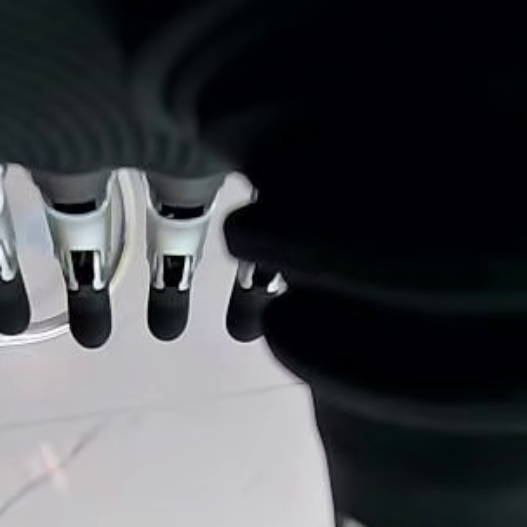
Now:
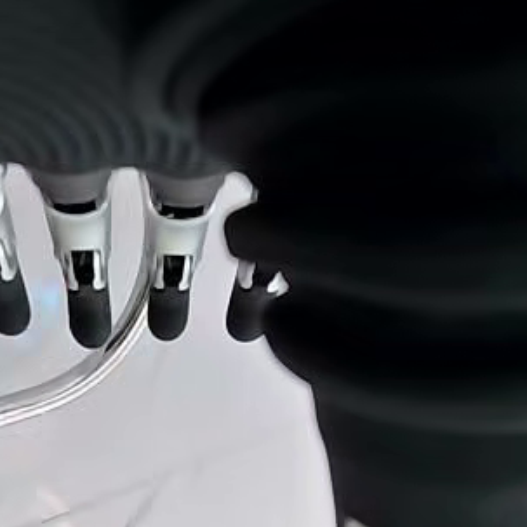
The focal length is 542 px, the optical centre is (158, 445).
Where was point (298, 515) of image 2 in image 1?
[215, 466]
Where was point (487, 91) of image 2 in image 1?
on the gripper
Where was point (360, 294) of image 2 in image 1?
on the gripper
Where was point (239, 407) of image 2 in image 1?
[182, 374]
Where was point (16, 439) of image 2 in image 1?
[11, 360]
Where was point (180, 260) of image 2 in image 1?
on the gripper
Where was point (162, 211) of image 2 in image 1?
on the gripper
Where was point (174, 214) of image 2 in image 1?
on the gripper
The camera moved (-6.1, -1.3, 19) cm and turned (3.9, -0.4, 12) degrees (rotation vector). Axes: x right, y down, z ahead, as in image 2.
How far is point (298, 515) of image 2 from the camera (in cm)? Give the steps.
Match in image 1: (215, 466)
Lens distortion: small
Corrected for the turn = (215, 466) rotated by (-3.9, 0.4, -12) degrees = (226, 490)
Shift in x = 226 − 298 = -72 px
Pixels from centre = 226 − 158 = 68 px
Depth = (focal length × move right − pixels from centre × move ahead) ÷ shift = (542 × (-6.1) − 68 × 19) ÷ (-72) = (-3306.2 − 1292) ÷ (-72) = -4598.2 ÷ (-72) = 63.9 cm
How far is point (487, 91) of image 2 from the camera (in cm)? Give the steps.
Match in image 1: it moves with the camera, so can't triangulate
Estimated depth ≈ 4.5 cm
